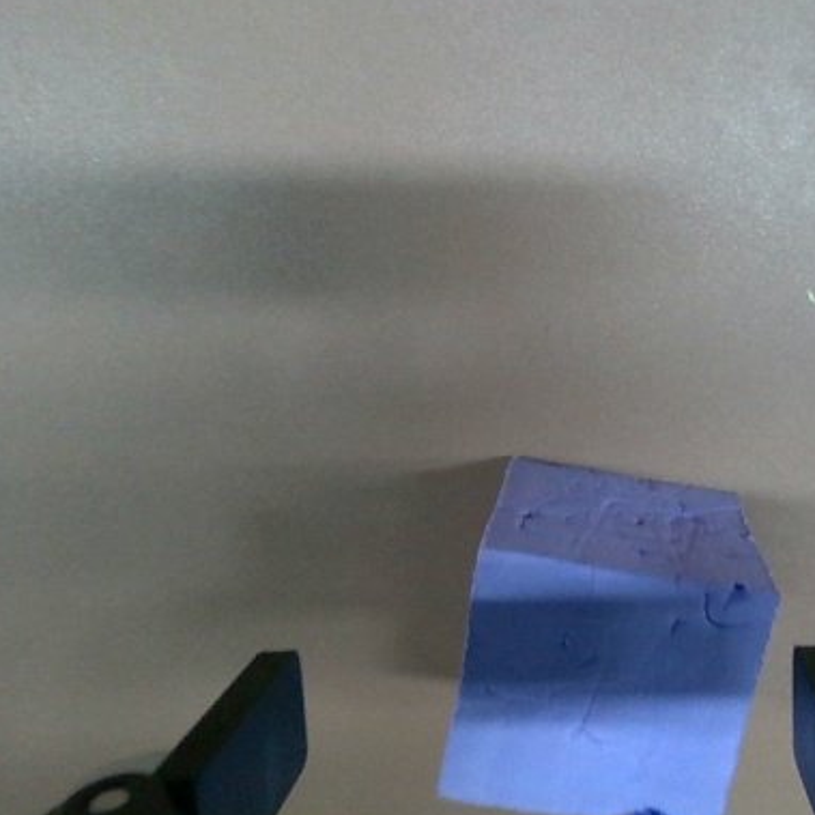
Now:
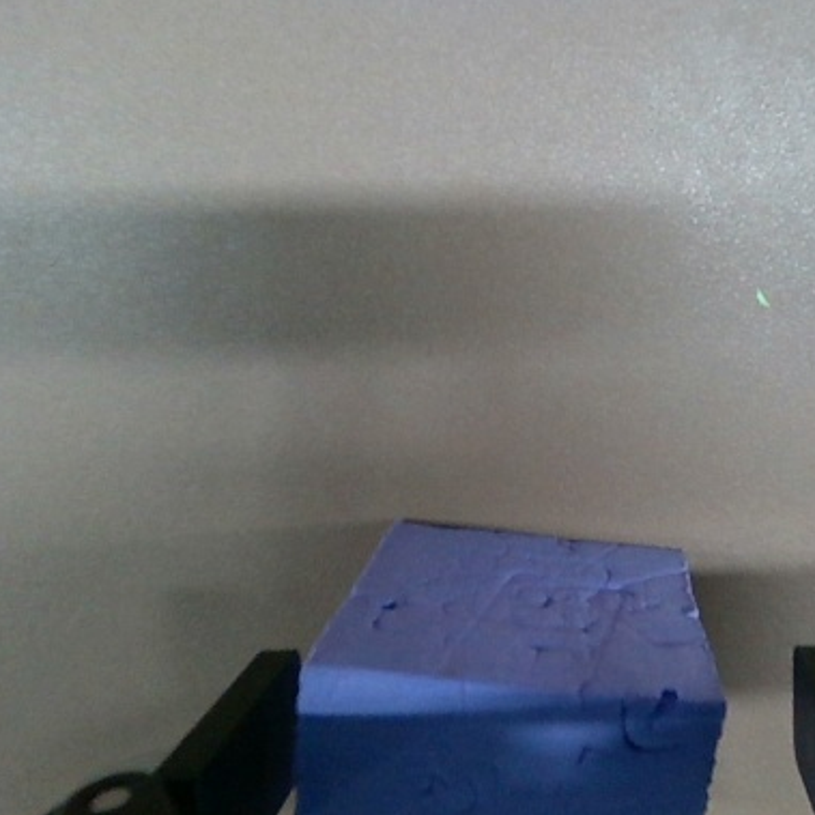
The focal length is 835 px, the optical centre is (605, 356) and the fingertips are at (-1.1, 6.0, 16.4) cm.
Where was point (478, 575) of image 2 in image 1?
[585, 500]
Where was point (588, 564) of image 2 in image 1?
[665, 498]
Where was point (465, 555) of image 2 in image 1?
[572, 485]
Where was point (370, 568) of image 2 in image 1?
[506, 489]
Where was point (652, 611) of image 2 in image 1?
[719, 534]
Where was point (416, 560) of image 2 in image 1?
[537, 485]
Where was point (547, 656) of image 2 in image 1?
[648, 556]
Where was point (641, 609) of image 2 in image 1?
[711, 532]
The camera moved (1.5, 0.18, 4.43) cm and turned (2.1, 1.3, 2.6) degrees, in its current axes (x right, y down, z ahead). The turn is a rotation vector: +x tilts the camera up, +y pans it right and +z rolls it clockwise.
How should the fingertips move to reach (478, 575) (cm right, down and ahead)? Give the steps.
Same point in image 1: (585, 500)
Lens distortion: small
Without the rotation = (585, 500) rotated by (-2.1, -1.3, -2.6) degrees = (573, 533)
Disparity in x = 573 - 478 = 95 px
Pixels from centre = 573 - 605 = -32 px
Depth = (focal length * move right - pixels from centre * move ahead) / disparity = (835 * 1.5 - (-32) * 4.43) / 95 = (1252.5 - (-141.76)) / 95 = 1394.26 / 95 = 14.7 cm
Right of the camera = (x - centre x) * depth / focal length = (478 - 605) * 14.7 / 835 = -2.2 cm
Down from the camera = (y - centre y) * depth / focal length = (575 - 356) * 14.7 / 835 = 3.9 cm
Offset = (right, down, depth) - fingertips = (-2.2, 3.9, 14.7) - (-1.1, 6.0, 16.4) = (-1.1, -2.1, -1.7) cm
Between the fingers? no
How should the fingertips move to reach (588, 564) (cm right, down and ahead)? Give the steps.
Same point in image 1: (665, 498)
Lens distortion: small
Without the rotation = (665, 498) rotated by (-2.1, -1.3, -2.6) degrees = (653, 527)
Disparity in x = 653 - 588 = 65 px
Pixels from centre = 653 - 605 = 48 px
Depth = (focal length * move right - pixels from centre * move ahead) / disparity = (835 * 1.5 - 48 * 4.43) / 65 = (1252.5 - 212.64) / 65 = 1039.86 / 65 = 16.0 cm
Right of the camera = (x - centre x) * depth / focal length = (588 - 605) * 16.0 / 835 = -0.3 cm
Down from the camera = (y - centre y) * depth / focal length = (564 - 356) * 16.0 / 835 = 4.0 cm
Offset = (right, down, depth) - fingertips = (-0.3, 4.0, 16.0) - (-1.1, 6.0, 16.4) = (0.8, -2.0, -0.4) cm
Between the fingers? no
